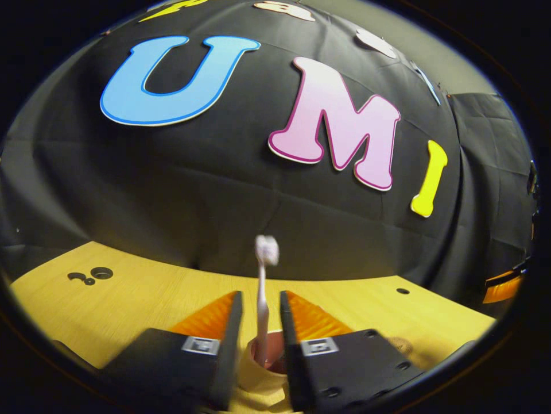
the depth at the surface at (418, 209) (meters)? 0.479 m
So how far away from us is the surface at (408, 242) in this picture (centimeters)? 51.4 cm
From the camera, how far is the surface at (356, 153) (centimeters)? 36.9 cm
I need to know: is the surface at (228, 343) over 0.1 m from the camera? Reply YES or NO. NO
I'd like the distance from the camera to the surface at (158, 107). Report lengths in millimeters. 237 mm
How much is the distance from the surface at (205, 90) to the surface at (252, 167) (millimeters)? 194 mm
